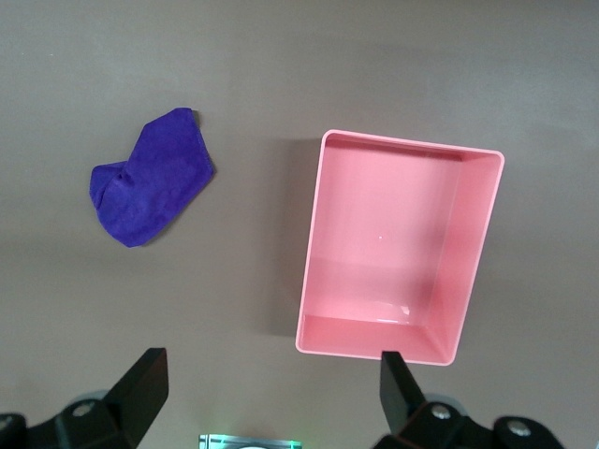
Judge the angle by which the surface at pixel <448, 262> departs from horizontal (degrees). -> 87
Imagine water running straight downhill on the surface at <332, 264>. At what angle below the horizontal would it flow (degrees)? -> 1
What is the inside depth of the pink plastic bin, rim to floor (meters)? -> 0.09
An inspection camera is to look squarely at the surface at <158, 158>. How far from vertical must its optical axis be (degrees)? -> 20
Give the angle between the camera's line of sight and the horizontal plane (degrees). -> 76
